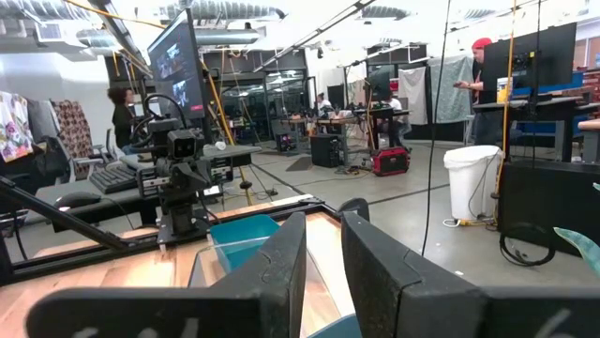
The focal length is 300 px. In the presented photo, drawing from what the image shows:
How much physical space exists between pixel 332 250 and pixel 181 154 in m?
0.354

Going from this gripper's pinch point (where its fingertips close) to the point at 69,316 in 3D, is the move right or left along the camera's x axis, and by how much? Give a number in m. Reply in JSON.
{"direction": "left", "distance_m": 0.037}

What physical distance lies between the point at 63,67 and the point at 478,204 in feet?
18.864

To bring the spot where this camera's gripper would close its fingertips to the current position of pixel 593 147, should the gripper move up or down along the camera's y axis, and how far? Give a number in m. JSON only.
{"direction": "up", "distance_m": 0.177}

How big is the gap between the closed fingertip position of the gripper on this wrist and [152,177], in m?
0.522

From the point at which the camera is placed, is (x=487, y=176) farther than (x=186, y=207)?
Yes

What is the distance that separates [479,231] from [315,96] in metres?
3.763

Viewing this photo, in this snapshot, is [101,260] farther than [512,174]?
No

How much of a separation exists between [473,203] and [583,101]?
128.8 cm

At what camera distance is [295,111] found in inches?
218.03

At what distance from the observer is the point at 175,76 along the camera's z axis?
1145 mm

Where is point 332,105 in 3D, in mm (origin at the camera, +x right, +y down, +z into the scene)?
(576, -1122, 5202)

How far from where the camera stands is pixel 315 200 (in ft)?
2.899

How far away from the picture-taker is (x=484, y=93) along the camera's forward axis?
9.898 ft

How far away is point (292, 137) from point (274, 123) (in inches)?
16.03

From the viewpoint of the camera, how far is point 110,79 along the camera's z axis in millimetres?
4925

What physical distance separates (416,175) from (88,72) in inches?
202.81

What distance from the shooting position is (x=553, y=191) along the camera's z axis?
183.6 centimetres

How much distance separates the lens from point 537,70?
8.334ft

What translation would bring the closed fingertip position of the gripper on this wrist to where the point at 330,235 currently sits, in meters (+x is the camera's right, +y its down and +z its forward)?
(0.062, 0.125, 0.581)

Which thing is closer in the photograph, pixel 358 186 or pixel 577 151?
pixel 577 151

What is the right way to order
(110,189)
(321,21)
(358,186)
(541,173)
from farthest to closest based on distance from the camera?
1. (321,21)
2. (358,186)
3. (541,173)
4. (110,189)

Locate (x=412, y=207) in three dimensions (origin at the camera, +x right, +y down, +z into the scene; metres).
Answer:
(1.057, 0.339, 2.834)

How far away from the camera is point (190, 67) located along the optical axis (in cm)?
103.5

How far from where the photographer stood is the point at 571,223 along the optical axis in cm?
177.4

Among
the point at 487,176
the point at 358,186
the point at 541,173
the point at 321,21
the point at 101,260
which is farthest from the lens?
the point at 321,21

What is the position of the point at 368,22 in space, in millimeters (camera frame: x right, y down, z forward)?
(1206, -2557, 5195)
